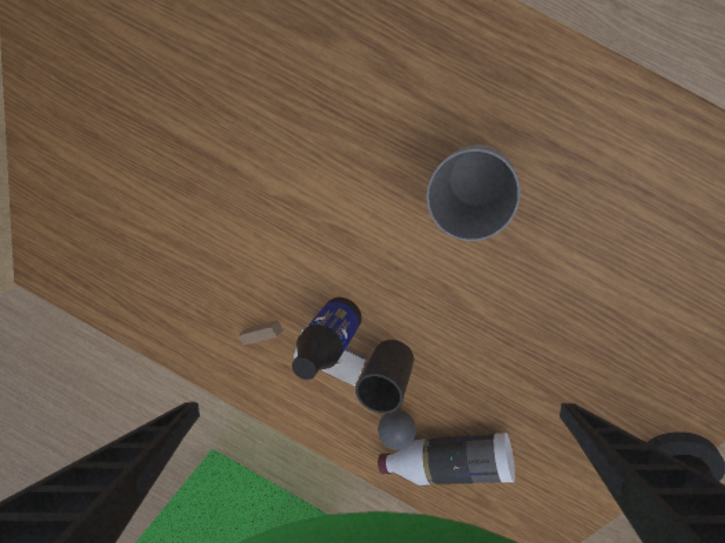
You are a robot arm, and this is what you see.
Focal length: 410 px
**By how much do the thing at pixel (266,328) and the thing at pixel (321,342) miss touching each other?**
75 mm

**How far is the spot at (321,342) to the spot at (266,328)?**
152 mm

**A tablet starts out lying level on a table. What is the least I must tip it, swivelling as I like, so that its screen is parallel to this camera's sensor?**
28°

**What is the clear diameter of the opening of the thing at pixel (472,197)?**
77 mm

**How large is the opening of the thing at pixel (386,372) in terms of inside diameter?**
55 mm

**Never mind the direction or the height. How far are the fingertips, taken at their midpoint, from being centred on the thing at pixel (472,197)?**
8 mm

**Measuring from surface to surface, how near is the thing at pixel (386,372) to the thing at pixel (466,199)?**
199 mm

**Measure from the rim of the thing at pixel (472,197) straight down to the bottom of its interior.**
94 mm

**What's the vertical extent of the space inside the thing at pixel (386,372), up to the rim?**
80 mm

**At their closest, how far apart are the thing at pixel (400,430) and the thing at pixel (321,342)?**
131 mm

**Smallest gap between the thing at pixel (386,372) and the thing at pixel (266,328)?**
142 mm

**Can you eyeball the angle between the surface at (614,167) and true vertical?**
90°

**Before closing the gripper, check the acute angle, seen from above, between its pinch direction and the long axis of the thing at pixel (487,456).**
20°

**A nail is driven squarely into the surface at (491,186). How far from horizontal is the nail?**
90°

